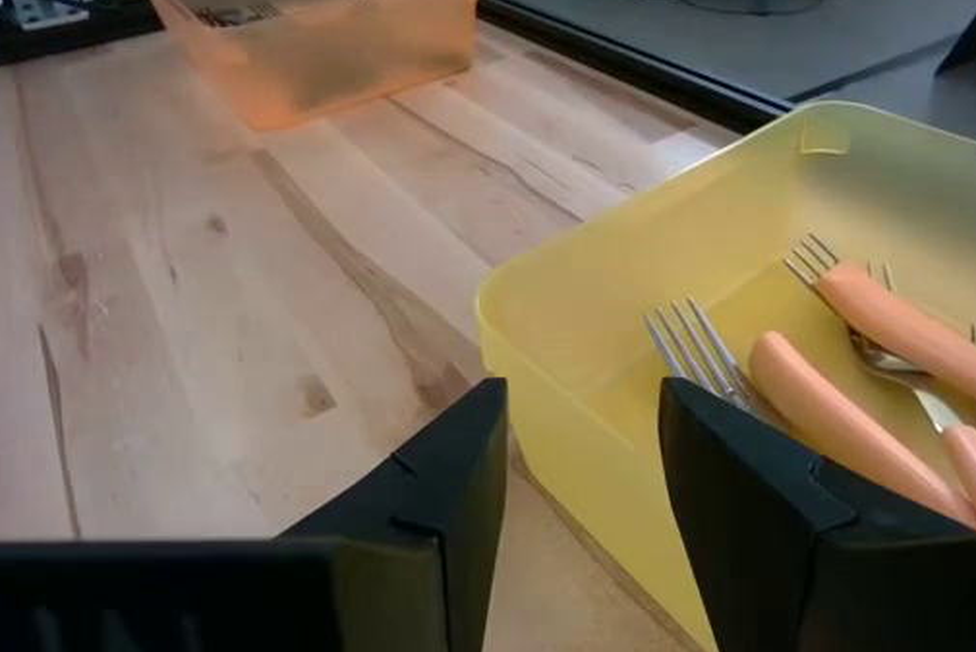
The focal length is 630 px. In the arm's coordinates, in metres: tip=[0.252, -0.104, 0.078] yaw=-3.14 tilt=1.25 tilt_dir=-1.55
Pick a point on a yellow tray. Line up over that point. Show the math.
Yellow tray: pixel (561, 318)
Where the gripper would land: (600, 640)
Offset right in the picture: about -0.007 m
Offset up in the picture: about 0.079 m
Picture right, in the arm's axes = (cos(yaw), sin(yaw)) = (cos(-3.14), sin(-3.14)) = (-1.000, -0.002)
Picture up, in the arm's axes = (-sin(yaw), cos(yaw)) = (0.002, -1.000)
Move = offset right * picture right + offset up * picture up = -0.007 * (-1.000, -0.002) + 0.079 * (0.002, -1.000) = (0.007, -0.079) m
Target = tip + move = (0.252, -0.104) + (0.007, -0.079) = (0.259, -0.183) m
Length of the move = sqrt(0.007^2 + (-0.079)^2) = 0.079 m
Already lined up (within 0.02 m)? 0.079 >= 0.02, so no
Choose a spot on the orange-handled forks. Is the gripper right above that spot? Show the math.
Orange-handled forks: pixel (967, 364)
Where the gripper would land: (600, 640)
Offset right in the picture: about 0.127 m
Offset up in the picture: about 0.075 m
Picture right, in the arm's axes = (cos(yaw), sin(yaw)) = (cos(-3.14), sin(-3.14)) = (-1.000, -0.002)
Picture up, in the arm's axes = (-sin(yaw), cos(yaw)) = (0.002, -1.000)
Move = offset right * picture right + offset up * picture up = 0.127 * (-1.000, -0.002) + 0.075 * (0.002, -1.000) = (-0.127, -0.075) m
Target = tip + move = (0.252, -0.104) + (-0.127, -0.075) = (0.125, -0.179) m
Length of the move = sqrt((-0.127)^2 + (-0.075)^2) = 0.147 m
Lined up (within 0.02 m)? 0.147 >= 0.02, so no
